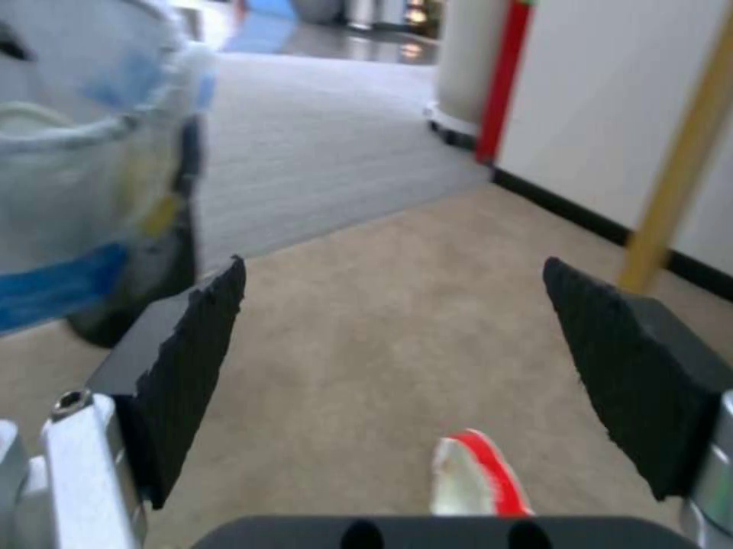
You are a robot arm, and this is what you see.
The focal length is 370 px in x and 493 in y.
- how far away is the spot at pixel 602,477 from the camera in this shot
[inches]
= 19.5
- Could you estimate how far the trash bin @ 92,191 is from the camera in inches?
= 11.5
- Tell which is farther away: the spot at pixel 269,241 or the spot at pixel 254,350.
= spot at pixel 269,241
